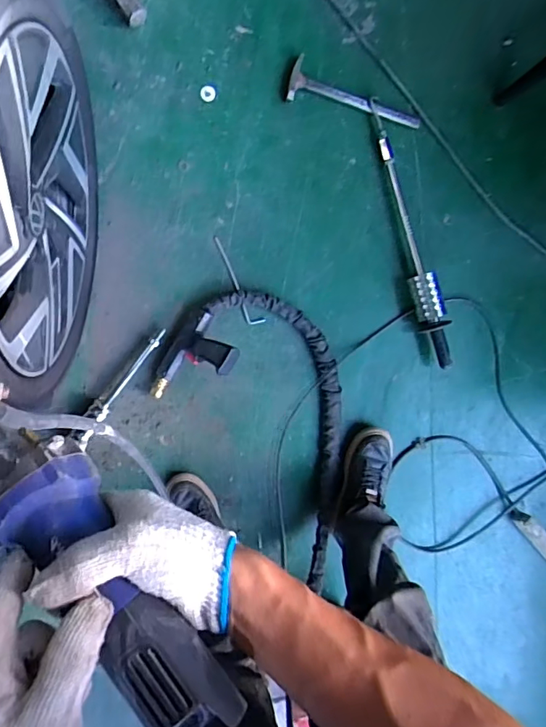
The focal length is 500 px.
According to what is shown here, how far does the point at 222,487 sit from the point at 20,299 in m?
0.618

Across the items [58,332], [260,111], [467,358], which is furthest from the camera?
[467,358]

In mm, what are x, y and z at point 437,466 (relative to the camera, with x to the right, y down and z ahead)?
(404, 253, 1224)

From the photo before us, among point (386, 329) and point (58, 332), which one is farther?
point (386, 329)

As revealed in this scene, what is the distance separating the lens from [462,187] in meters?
1.137

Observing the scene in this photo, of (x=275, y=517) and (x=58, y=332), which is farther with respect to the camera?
(x=275, y=517)

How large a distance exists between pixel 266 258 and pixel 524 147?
63.2 centimetres

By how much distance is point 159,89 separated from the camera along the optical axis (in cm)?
102.1

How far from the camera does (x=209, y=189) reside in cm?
107.2

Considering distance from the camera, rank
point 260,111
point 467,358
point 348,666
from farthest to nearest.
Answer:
point 467,358, point 260,111, point 348,666

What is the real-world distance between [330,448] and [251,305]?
374 millimetres

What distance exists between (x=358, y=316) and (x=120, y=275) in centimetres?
53.2

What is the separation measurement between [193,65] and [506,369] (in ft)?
3.252

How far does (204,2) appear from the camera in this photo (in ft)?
3.378

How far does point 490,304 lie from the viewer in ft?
3.878

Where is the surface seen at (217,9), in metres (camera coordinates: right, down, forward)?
(-0.115, -0.734, 1.033)

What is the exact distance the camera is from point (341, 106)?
1.065 metres

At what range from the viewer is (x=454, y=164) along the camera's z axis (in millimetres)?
1129

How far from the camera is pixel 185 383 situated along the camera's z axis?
110.1cm

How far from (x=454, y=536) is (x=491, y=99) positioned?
3.365ft

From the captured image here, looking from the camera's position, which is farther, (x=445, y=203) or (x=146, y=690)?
(x=445, y=203)

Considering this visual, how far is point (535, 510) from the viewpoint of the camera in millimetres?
1245

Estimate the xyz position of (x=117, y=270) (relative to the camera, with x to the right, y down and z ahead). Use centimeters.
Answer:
(-32.6, -19.6, 104.6)
